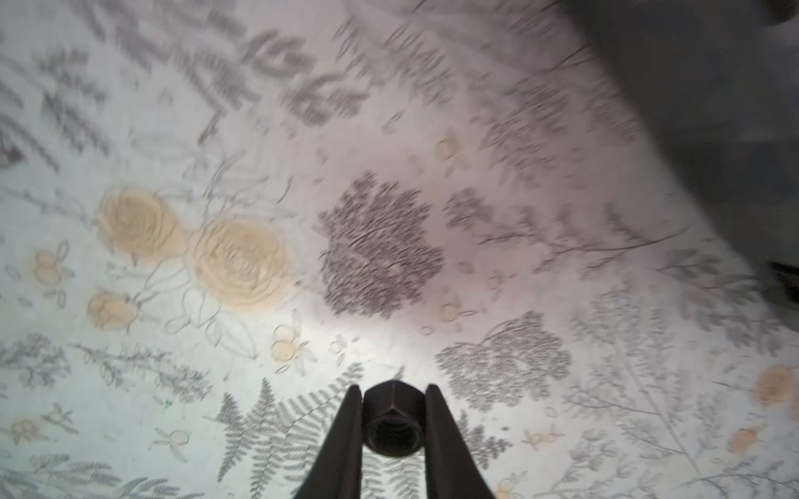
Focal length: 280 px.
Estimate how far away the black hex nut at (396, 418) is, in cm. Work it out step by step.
Physical span ≈ 1.8 cm
Edges: (363, 418), (425, 418)
Apparent span = 425 - 363 = 62 px
Distance = focal length * physical span / apparent span = 280 * 1.8 / 62 = 8.1 cm
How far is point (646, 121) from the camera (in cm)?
13.2
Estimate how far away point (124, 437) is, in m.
0.14
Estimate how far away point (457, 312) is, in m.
0.14
